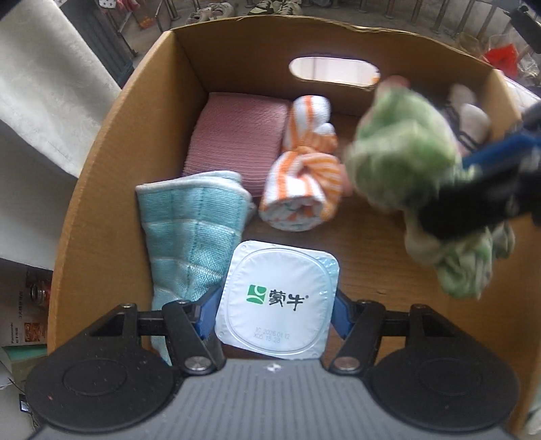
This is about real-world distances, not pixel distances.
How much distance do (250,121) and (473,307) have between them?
0.800ft

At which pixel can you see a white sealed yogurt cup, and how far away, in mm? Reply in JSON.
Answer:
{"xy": [277, 301], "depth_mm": 124}

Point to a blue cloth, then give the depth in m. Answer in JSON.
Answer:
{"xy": [192, 230], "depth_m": 0.170}

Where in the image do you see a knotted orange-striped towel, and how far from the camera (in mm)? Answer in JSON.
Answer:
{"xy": [304, 176], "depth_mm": 175}

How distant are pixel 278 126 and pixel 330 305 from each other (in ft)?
0.52

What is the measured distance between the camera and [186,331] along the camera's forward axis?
3.01 inches

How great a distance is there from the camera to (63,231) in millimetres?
111

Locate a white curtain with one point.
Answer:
[40, 84]

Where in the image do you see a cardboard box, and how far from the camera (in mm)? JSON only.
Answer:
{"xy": [112, 162], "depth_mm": 136}

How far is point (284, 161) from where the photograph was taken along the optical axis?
18.2cm

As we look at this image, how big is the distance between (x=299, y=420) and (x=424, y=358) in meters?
0.04

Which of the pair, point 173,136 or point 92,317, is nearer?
point 92,317

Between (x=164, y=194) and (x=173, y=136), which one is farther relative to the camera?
(x=173, y=136)

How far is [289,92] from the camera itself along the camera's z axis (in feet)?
0.72

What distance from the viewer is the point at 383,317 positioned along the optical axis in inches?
3.35

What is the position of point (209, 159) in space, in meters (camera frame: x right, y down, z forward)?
(-0.053, -0.060, 0.204)

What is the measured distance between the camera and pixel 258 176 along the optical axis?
0.642ft

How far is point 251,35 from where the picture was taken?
0.16 m

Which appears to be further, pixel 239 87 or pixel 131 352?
pixel 239 87

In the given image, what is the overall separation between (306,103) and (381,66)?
76 millimetres

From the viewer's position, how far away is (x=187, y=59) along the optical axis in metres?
0.18

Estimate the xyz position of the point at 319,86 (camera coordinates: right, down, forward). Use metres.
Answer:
(0.044, -0.135, 0.207)

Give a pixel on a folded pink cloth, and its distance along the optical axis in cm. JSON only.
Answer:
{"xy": [236, 135], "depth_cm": 20.8}
